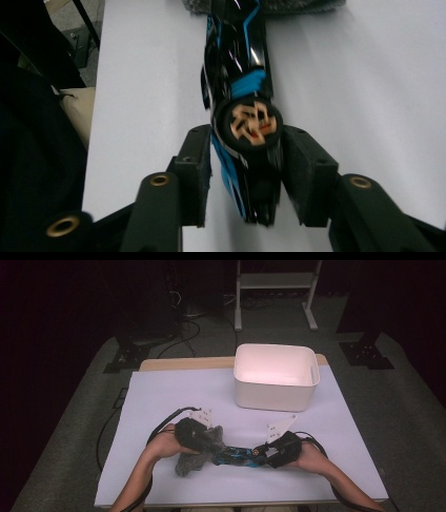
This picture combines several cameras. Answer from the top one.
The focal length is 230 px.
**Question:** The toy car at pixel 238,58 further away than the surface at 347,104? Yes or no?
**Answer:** no

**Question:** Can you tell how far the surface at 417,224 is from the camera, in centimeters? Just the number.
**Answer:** 5.7

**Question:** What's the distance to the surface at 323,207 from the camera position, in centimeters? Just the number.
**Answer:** 7.3

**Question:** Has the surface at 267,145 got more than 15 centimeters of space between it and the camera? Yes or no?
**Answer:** no

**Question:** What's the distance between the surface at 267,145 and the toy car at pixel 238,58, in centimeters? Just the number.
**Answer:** 4.3

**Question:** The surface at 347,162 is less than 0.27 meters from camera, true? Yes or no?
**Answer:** yes

